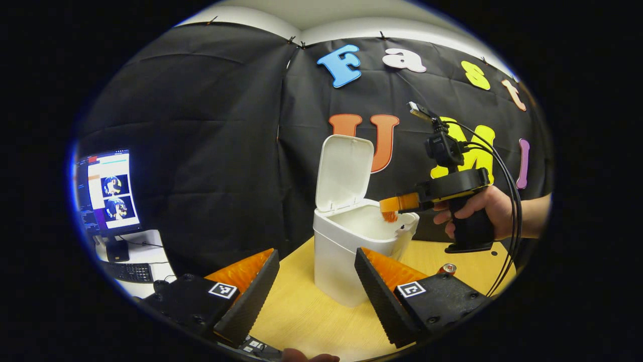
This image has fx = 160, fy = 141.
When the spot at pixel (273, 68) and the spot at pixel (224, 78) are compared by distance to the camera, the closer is the spot at pixel (224, 78).
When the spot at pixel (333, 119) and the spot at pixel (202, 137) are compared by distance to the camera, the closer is the spot at pixel (202, 137).
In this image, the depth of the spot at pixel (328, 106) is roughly 704 millimetres.
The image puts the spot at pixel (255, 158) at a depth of 685 millimetres.
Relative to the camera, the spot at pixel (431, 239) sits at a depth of 587 millimetres.
